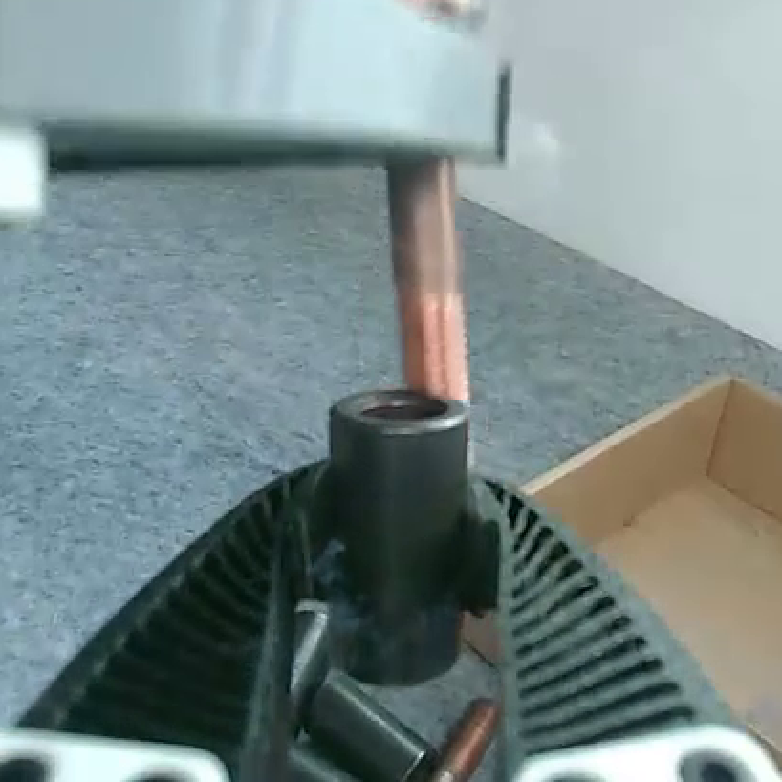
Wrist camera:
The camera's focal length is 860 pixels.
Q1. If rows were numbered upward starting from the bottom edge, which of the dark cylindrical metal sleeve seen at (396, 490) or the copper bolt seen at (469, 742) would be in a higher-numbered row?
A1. The dark cylindrical metal sleeve

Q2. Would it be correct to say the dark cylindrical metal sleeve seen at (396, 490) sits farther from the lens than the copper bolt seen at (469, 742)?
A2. No

